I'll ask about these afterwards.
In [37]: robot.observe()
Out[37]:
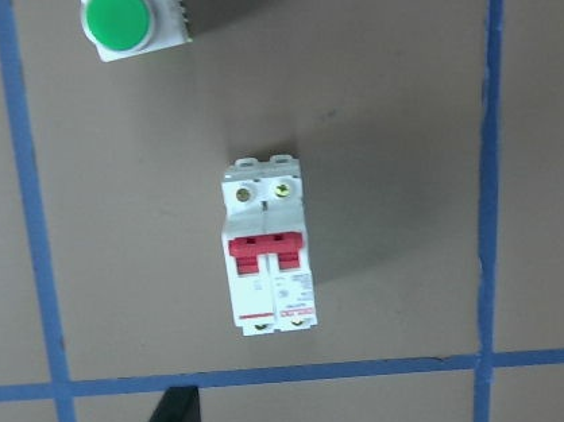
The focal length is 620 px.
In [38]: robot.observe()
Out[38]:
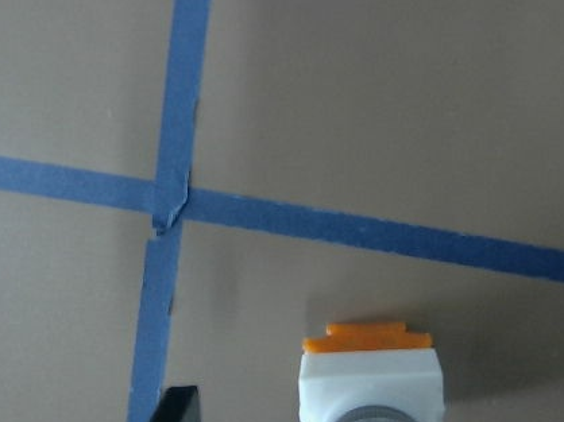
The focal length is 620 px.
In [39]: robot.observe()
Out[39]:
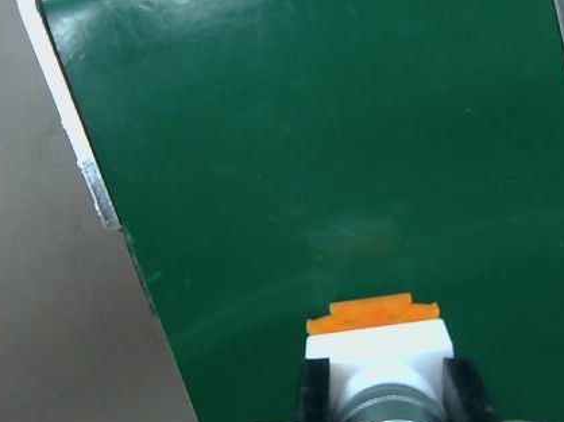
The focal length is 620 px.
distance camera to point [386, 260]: 20.6 cm
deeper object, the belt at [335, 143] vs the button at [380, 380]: The belt
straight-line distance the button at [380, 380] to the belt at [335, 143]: 7.8 cm
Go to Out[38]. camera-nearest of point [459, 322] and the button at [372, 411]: The button at [372, 411]
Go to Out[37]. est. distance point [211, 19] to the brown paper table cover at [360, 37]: 7.4 cm
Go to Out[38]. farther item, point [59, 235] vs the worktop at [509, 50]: Point [59, 235]
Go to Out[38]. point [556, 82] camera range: 17.0 cm
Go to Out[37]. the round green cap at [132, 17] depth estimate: 24.5 cm
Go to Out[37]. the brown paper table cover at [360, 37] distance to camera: 30.7 cm
